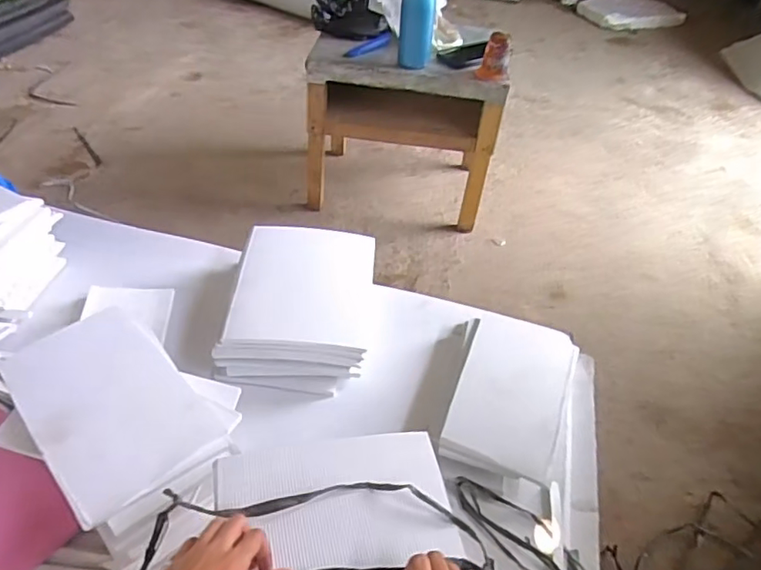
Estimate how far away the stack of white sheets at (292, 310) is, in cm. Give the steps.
Edges: (292, 227), (293, 391)
Real span ≈ 28.3 cm
Span in pixels = √((293 - 292)² + (391 - 227)²) = 164 px
Focal length ≈ 560 px
Depth = focal length × real span / span in pixels = 560 × 28.3 / 164 = 96.6 cm
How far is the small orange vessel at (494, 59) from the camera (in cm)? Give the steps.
Edges: (497, 31), (490, 80)
Real span ≈ 9.9 cm
Span in pixels = √((497 - 490)² + (80 - 31)²) = 49 px
Depth = focal length × real span / span in pixels = 560 × 9.9 / 49 = 113.1 cm
